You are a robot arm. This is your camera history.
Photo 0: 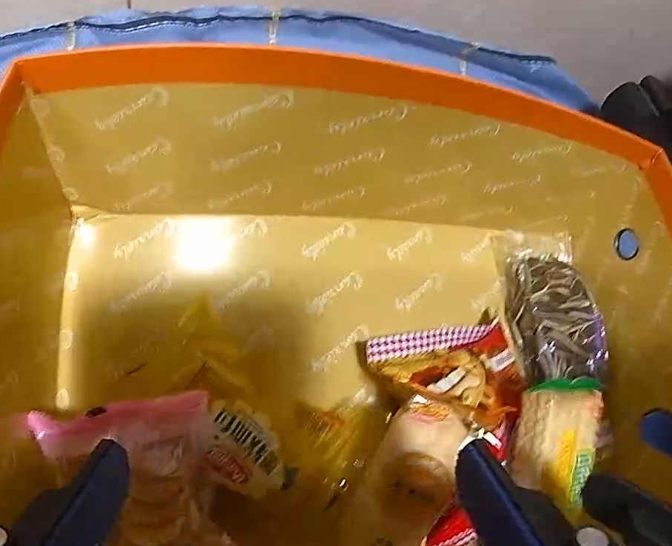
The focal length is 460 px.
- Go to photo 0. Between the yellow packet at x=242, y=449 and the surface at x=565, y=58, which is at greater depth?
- the surface at x=565, y=58
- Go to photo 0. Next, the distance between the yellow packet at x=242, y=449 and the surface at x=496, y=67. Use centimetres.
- 36.0 centimeters
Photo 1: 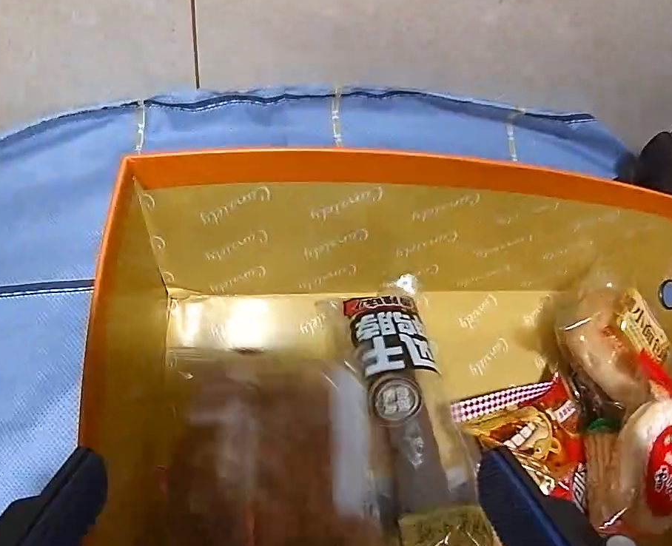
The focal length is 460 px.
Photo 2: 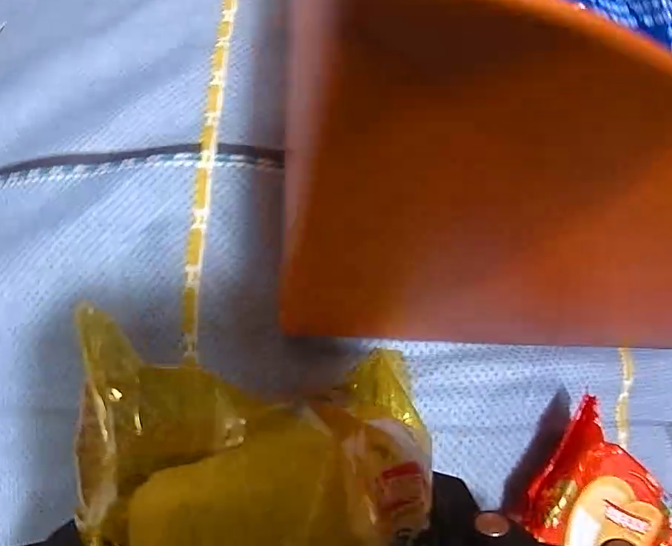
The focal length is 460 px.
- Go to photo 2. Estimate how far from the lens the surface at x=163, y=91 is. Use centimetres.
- 15.7 centimeters
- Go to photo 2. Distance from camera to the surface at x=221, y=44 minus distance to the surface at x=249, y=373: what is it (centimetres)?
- 3.8 centimeters
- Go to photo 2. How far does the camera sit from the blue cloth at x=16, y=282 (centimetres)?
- 12.6 centimeters
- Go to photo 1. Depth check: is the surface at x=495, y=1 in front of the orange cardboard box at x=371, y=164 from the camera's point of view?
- no
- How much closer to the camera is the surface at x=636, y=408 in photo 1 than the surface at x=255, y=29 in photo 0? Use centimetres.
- 10.1 centimeters
